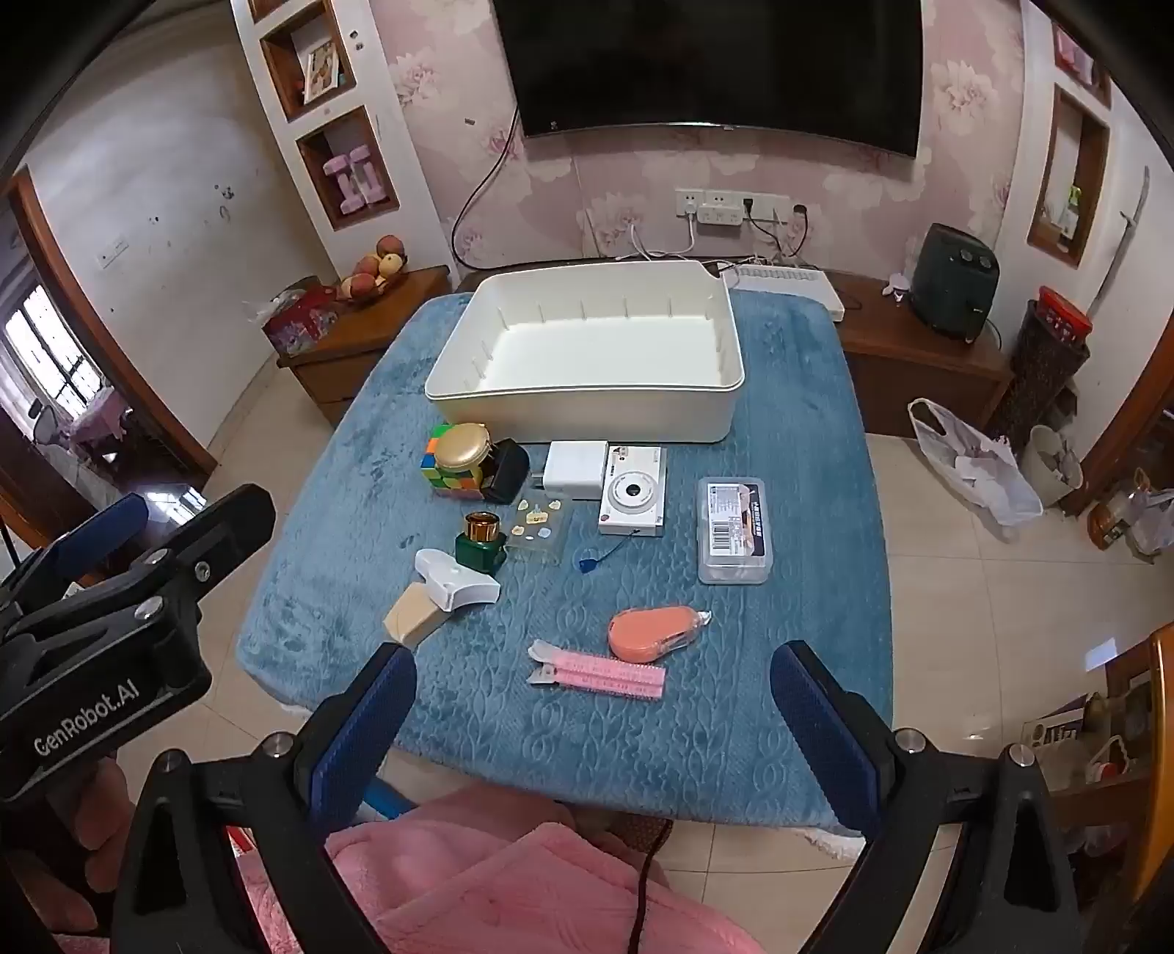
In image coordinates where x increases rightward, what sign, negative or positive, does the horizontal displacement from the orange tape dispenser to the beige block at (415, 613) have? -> negative
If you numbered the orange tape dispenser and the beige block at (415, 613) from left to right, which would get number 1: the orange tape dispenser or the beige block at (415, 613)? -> the beige block
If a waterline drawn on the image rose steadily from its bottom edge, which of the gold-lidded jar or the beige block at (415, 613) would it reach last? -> the gold-lidded jar
